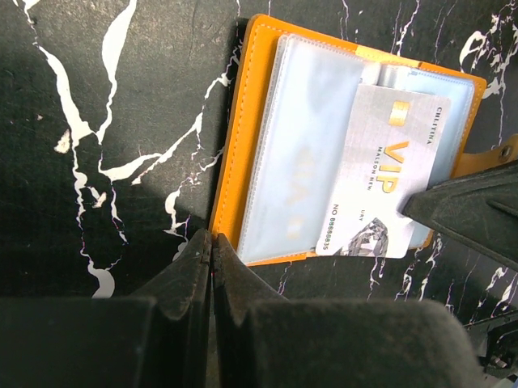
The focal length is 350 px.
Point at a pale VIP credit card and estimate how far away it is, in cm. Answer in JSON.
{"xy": [397, 119], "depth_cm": 16.4}
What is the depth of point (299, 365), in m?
0.030
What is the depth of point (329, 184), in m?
0.163
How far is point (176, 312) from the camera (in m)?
0.066
